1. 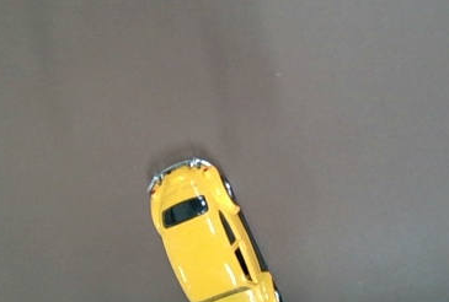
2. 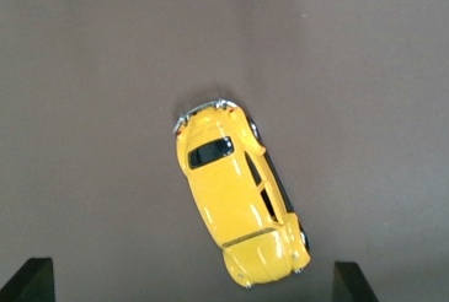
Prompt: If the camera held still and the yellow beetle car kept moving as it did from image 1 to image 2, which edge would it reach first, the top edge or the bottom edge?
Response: the top edge

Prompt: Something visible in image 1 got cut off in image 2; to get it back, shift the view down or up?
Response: up

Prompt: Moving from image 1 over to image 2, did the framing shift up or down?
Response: down

